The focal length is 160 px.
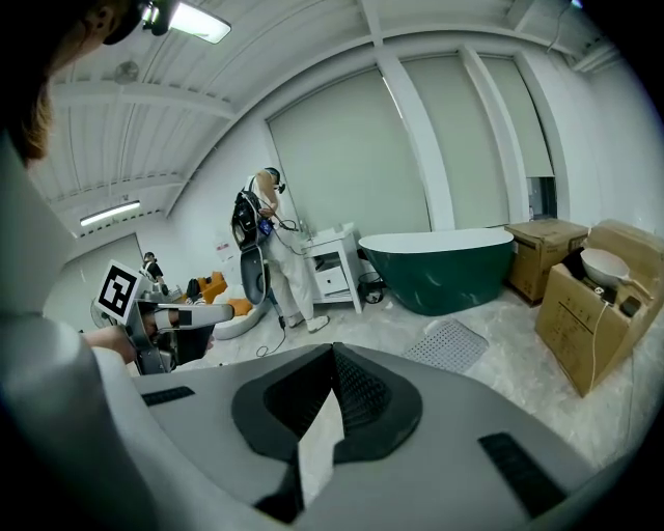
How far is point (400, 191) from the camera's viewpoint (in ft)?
4.79

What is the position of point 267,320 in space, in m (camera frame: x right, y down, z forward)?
(-0.829, 0.668, 1.850)

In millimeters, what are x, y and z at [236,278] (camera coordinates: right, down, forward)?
(-1492, 158, 2203)

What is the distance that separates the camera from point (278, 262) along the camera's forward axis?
1.26 m

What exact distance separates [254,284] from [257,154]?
1.69 meters

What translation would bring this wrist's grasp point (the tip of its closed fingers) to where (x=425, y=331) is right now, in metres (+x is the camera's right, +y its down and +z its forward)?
(0.654, 0.385, 0.849)

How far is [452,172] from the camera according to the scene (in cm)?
118.6

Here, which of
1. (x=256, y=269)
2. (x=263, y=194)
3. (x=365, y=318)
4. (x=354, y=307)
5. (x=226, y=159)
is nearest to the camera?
(x=263, y=194)

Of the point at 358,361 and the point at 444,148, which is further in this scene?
the point at 444,148

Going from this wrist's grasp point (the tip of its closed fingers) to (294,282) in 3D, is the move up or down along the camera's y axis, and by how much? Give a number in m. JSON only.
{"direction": "down", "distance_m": 0.068}

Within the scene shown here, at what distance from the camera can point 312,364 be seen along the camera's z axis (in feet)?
0.28

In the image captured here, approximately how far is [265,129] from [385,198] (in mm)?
1762

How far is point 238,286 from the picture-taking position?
213.9 cm

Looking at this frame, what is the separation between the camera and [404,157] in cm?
131.6

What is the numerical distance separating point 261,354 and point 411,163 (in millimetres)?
2367

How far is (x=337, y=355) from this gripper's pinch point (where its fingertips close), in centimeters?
1.5

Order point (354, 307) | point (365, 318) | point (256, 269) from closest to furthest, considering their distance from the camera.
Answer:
point (256, 269), point (365, 318), point (354, 307)

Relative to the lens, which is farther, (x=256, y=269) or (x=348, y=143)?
(x=348, y=143)

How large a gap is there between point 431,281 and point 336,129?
176.9 cm

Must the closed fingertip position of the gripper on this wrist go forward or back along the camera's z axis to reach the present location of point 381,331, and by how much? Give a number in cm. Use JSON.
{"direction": "forward", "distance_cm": 106.3}

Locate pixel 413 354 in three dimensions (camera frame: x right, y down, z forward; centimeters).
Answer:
(51.8, 55.2, 87.1)

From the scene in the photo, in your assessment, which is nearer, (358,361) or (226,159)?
(358,361)

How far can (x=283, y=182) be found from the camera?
5.735ft

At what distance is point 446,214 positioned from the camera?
4.195ft

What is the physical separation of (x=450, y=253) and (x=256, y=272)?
143.1 cm

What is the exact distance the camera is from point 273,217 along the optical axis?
43.95 inches

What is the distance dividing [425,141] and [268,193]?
1474 mm
